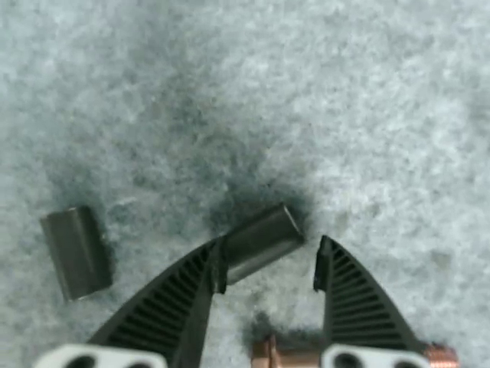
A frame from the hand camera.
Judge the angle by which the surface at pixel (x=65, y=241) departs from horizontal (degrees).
9 deg

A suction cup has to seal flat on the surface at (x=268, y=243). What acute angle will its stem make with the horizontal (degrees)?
88 deg

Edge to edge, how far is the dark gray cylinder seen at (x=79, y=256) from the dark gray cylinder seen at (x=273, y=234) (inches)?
2 inches

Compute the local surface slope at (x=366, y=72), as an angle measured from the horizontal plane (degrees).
0 deg

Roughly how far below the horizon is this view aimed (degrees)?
83 deg

